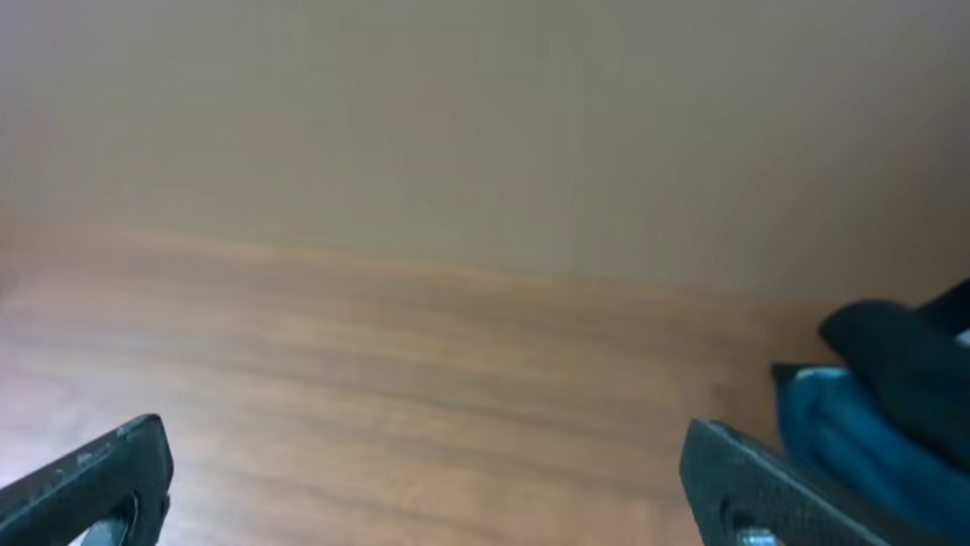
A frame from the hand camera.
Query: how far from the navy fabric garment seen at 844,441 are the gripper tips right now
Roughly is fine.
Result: 33 cm.
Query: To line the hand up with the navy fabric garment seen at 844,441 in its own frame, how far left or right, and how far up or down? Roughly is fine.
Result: Right 24 cm; down 16 cm.
